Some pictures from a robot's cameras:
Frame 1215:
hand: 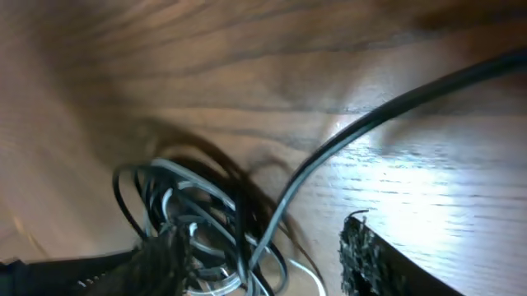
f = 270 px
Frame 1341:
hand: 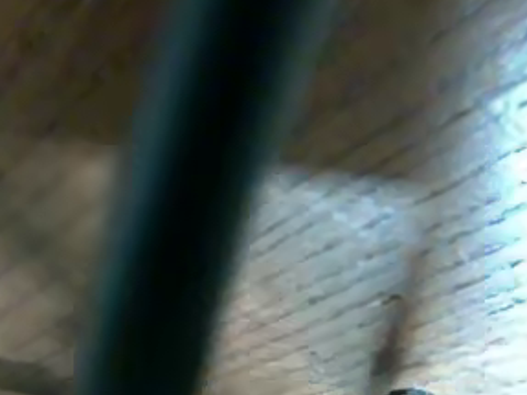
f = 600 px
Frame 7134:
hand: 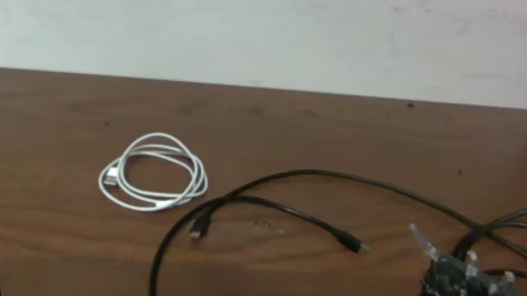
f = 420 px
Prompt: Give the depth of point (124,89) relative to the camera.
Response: 55.7 cm

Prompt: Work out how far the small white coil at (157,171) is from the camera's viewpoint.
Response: 41.2 cm

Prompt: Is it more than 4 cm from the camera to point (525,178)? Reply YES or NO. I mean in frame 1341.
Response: YES

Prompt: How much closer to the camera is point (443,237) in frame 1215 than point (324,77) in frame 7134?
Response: 52.5 cm

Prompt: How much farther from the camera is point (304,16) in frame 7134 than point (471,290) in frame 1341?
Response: 51.0 cm

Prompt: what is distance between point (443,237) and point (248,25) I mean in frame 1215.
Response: 12.0 cm

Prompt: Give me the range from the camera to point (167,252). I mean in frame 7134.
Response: 32.4 cm

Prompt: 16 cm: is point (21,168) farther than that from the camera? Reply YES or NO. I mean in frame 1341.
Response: NO

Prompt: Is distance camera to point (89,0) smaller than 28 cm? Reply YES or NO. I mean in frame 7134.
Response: NO

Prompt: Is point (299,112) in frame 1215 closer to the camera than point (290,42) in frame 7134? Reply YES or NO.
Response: YES

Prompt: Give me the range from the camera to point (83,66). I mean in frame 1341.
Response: 6.2 cm

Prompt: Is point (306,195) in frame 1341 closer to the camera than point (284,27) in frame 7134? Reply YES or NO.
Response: YES

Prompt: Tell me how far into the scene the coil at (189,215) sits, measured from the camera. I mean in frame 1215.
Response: 18.7 cm

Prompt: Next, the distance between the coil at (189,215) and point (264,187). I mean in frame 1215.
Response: 6.8 cm

